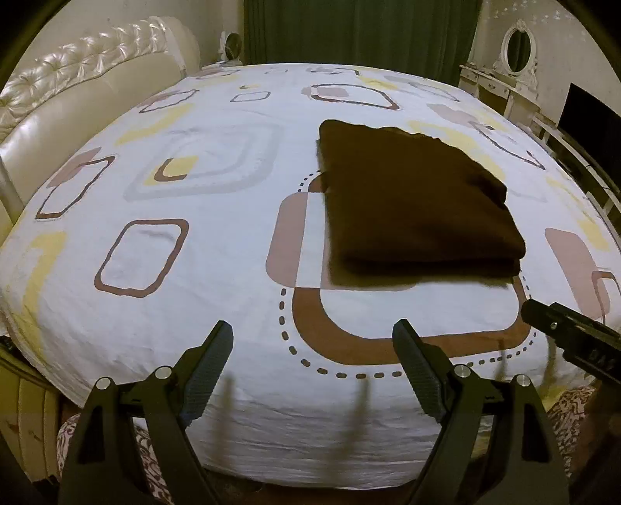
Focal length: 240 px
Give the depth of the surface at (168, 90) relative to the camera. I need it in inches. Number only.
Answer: 30.5
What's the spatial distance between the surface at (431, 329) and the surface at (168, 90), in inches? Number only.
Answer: 52.4
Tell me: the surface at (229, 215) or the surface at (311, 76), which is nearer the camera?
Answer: surface at (229, 215)
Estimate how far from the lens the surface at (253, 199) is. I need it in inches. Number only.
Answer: 9.5
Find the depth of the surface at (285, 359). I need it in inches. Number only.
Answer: 5.6
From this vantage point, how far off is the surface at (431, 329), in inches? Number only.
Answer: 6.1
